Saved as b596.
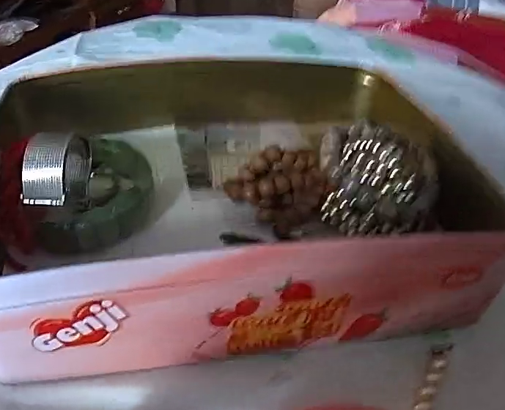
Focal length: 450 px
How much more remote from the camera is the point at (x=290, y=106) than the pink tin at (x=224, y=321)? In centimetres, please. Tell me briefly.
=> 13.3 cm more distance.
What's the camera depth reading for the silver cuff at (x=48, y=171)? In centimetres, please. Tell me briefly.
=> That's 14.3 cm.
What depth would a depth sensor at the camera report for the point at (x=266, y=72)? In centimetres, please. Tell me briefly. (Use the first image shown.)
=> I'd say 24.0 cm.
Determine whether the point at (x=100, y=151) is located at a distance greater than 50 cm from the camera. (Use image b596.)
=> No.
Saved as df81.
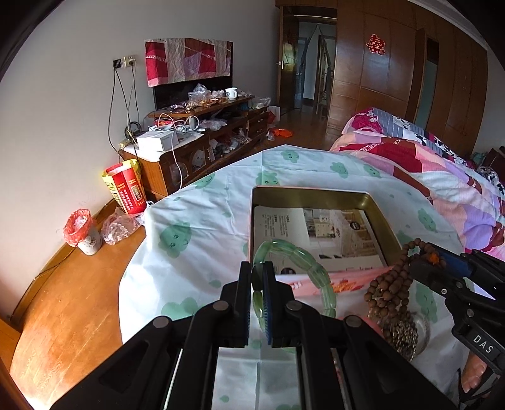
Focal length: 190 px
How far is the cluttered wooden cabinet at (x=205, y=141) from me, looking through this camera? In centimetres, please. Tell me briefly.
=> Maybe 123.9 cm.
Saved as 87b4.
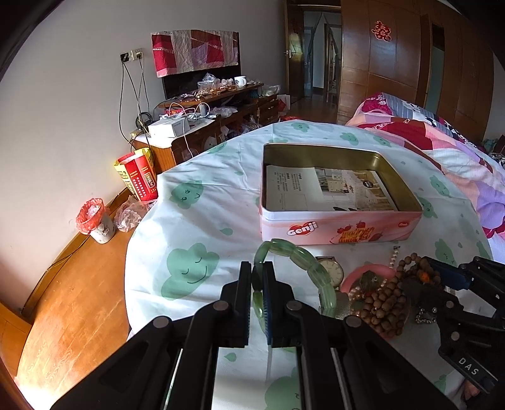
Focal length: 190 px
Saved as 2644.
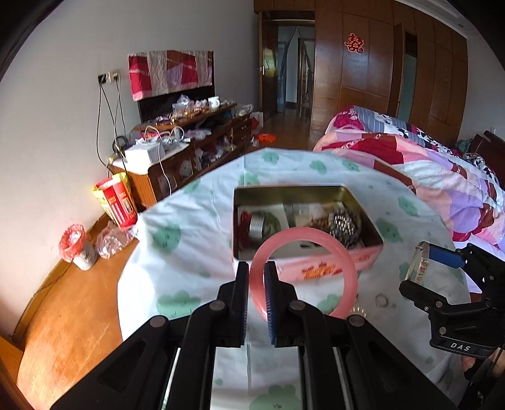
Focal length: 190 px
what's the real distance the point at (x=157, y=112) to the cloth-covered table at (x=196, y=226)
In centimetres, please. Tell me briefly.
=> It comes to 133.5 cm.
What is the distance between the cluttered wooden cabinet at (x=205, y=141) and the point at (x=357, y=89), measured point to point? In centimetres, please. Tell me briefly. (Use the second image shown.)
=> roughly 240.4 cm
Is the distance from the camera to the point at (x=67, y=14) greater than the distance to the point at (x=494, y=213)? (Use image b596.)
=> Yes.
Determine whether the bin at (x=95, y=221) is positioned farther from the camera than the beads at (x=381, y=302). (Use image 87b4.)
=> Yes.
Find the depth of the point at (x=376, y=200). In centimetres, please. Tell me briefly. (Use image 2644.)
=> It's 35.1 cm away.
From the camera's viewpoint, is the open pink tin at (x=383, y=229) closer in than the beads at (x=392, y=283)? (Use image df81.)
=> No.
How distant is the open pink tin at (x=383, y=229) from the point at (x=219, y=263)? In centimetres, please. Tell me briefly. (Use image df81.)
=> I get 23.6 cm.
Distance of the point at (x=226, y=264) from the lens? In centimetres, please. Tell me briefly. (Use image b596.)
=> Maybe 11.3 cm.
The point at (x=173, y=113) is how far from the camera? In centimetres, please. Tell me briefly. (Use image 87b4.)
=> 113.0 cm, roughly.
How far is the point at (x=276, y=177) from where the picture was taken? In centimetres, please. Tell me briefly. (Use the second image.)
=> Approximately 37.2 cm.
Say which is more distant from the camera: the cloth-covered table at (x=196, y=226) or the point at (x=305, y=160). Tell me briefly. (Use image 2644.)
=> Looks like the point at (x=305, y=160).
